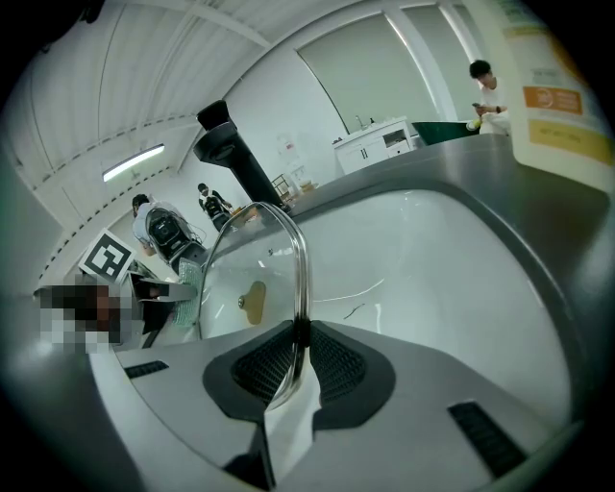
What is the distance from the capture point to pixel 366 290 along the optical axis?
0.181 meters

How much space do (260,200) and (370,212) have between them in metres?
0.161

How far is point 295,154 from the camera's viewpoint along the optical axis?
6.576 ft

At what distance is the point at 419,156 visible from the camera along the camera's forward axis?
0.432 feet

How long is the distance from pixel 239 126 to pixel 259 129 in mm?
426

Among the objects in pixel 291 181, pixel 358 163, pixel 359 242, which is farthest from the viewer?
pixel 291 181

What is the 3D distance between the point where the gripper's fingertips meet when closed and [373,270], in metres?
0.116

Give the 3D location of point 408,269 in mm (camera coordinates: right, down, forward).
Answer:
(120, 22, 145)

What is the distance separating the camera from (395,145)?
1.400 m

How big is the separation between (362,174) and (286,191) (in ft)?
8.782

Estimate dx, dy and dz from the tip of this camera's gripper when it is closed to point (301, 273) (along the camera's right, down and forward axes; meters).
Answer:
(0.004, -0.034, 0.008)

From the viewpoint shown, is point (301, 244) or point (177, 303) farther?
point (177, 303)

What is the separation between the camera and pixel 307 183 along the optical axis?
1830mm

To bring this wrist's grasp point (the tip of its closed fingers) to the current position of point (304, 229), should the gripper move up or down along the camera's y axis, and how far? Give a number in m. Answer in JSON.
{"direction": "up", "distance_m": 0.081}

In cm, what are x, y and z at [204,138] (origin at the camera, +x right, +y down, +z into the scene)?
(-13.4, -14.8, 14.1)

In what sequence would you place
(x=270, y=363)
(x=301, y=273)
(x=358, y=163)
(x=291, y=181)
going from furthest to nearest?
(x=291, y=181)
(x=358, y=163)
(x=301, y=273)
(x=270, y=363)

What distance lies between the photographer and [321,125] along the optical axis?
177.1cm

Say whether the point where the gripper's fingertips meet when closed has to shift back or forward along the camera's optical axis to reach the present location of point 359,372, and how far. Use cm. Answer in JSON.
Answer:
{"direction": "back", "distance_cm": 5.4}

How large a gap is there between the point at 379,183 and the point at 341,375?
0.169 metres

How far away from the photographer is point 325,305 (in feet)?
0.698

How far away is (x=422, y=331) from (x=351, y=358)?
13.0 centimetres

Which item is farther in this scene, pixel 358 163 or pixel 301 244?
pixel 358 163

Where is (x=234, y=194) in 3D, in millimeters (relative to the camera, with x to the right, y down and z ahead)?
(-1531, -1221, 2884)

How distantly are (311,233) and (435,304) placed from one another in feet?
0.579

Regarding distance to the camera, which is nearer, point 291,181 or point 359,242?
point 359,242

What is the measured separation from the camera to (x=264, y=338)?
77mm

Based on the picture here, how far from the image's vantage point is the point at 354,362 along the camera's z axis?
59mm
